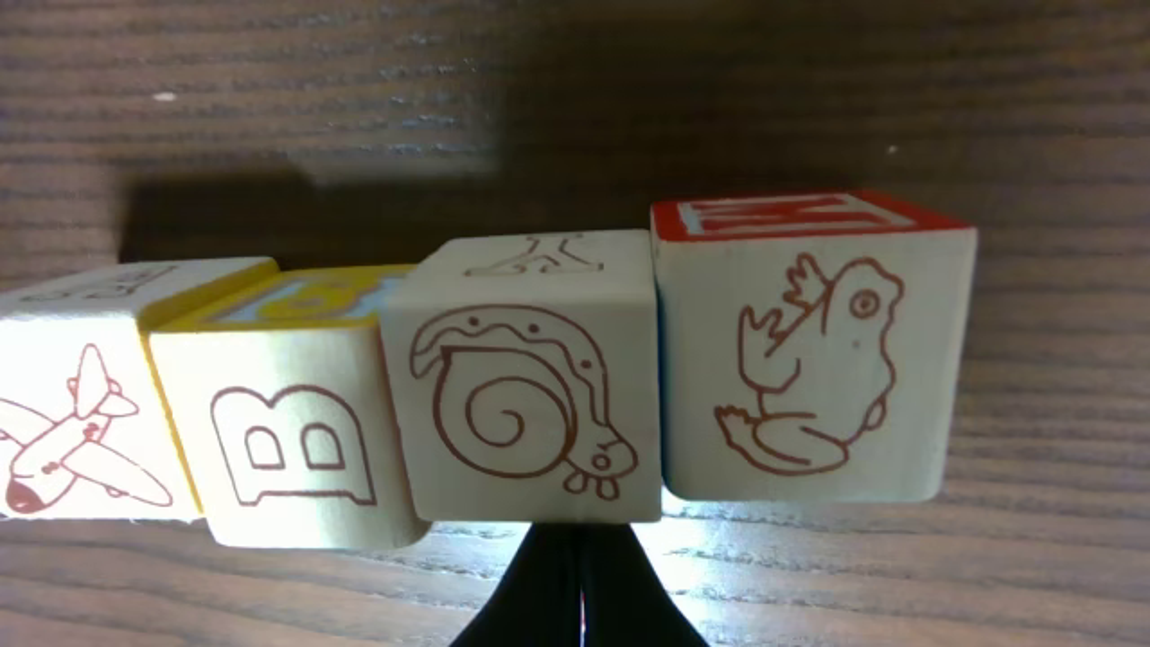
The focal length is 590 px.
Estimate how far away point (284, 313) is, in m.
0.07
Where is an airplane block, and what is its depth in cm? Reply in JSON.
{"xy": [81, 432], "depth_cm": 7.2}
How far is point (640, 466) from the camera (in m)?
0.07
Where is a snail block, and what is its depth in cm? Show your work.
Location: (530, 389)
Endpoints: (390, 387), (655, 375)
Apparent span = √((655 - 390)² + (387 - 375)²) = 265 px
Actual span ≈ 2.9 cm
Depth = focal length × actual span / apparent span = 590 × 2.9 / 265 = 6.5 cm
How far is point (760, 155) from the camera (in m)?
0.08
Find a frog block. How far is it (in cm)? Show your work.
Location: (818, 360)
Endpoints: (663, 347), (962, 347)
Apparent span = 962 - 663 = 299 px
Actual span ≈ 2.9 cm
Depth = focal length × actual span / apparent span = 590 × 2.9 / 299 = 5.7 cm
